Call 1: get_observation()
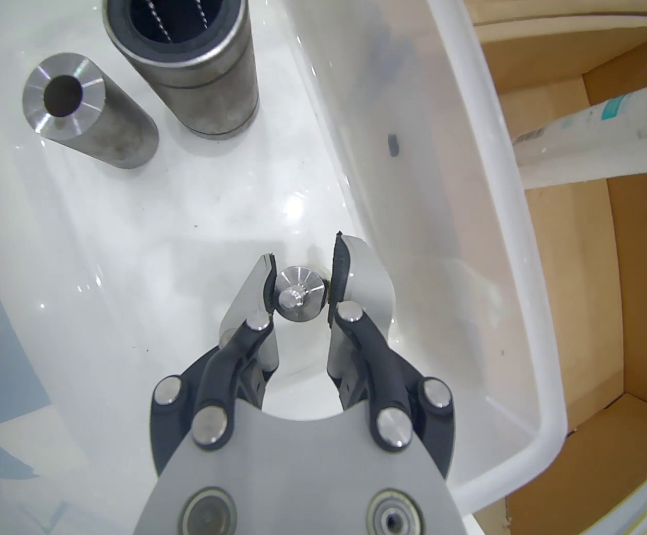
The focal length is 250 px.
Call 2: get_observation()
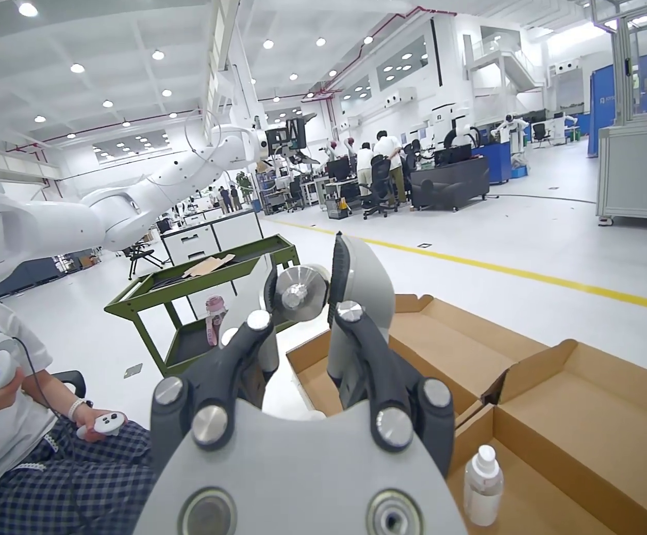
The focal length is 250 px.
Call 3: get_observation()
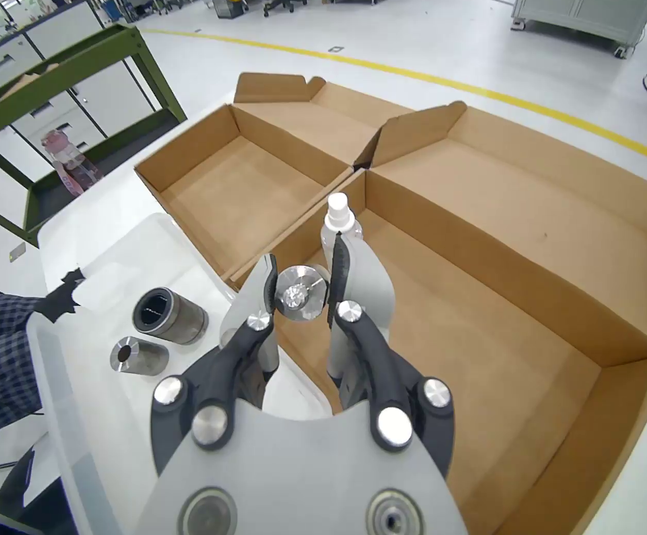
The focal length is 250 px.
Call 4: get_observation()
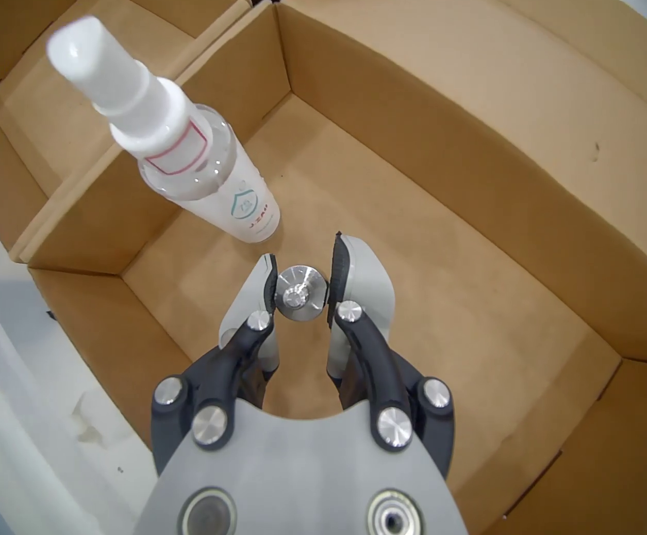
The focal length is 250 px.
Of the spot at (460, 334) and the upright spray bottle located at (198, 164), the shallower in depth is the upright spray bottle located at (198, 164).
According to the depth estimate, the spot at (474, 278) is 16.8 cm from the camera.
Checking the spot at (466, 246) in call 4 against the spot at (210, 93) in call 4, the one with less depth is the spot at (210, 93) in call 4.
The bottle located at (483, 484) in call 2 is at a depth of 25.1 cm.
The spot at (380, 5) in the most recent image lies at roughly 14.1 cm from the camera.
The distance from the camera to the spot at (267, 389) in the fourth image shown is 16.8 cm.
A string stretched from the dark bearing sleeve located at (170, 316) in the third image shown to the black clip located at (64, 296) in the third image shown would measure 13.8 cm.
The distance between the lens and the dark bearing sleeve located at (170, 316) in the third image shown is 25.2 cm.
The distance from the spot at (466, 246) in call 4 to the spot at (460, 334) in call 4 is 6.0 cm.
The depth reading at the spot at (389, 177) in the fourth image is 18.0 cm.
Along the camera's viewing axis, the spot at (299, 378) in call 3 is 17.7 cm out.
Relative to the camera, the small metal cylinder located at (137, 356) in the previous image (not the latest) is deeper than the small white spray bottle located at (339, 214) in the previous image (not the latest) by 6.0 cm.
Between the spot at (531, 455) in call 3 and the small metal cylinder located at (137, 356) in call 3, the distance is 39.8 cm.
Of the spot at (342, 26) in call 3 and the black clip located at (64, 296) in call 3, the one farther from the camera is the spot at (342, 26) in call 3.
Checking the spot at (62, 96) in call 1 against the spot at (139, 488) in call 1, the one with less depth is the spot at (62, 96) in call 1.
